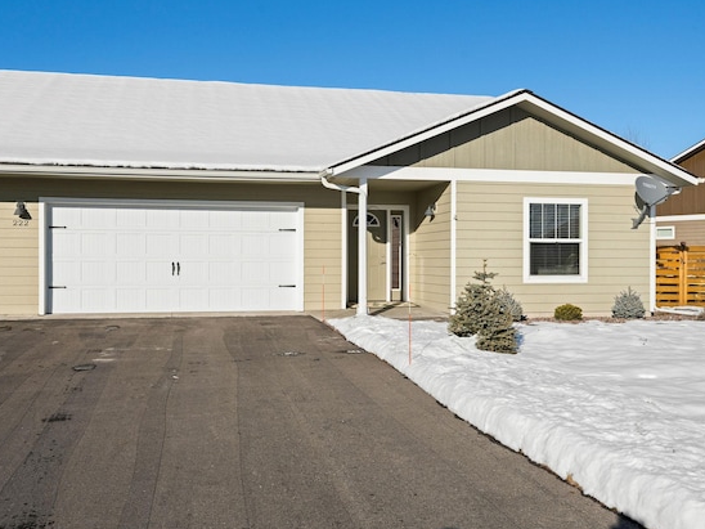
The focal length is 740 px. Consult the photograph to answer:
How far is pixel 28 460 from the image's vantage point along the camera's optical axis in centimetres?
542

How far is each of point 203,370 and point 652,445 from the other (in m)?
5.46

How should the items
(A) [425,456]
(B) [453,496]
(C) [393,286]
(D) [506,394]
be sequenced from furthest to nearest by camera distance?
(C) [393,286]
(D) [506,394]
(A) [425,456]
(B) [453,496]

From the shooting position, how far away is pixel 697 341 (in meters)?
10.8

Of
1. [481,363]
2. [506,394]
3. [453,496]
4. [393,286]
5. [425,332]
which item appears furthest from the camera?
[393,286]

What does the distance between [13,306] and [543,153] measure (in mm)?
10806

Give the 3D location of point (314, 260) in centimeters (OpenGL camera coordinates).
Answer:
(-79, 8, -1537)

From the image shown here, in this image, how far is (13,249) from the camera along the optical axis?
14.5 meters

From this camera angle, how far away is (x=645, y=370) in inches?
335

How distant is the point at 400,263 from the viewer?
1698cm

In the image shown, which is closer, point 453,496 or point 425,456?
point 453,496

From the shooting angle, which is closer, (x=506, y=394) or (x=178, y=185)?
(x=506, y=394)

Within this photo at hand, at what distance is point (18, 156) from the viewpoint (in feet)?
44.7

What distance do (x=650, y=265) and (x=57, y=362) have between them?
11.4 meters

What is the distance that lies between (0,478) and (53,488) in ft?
1.56

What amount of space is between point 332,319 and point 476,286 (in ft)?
13.0

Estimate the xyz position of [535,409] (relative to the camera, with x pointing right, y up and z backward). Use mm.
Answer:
(1558, -1235, -6223)

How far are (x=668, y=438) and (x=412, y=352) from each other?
4.37 meters

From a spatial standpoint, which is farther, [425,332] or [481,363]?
[425,332]

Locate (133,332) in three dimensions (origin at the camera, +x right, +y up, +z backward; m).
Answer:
(-3.58, -1.11, -12.16)

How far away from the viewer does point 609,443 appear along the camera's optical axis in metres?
5.25

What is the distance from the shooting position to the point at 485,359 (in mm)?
8770

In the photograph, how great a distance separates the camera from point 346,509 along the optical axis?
14.7 feet
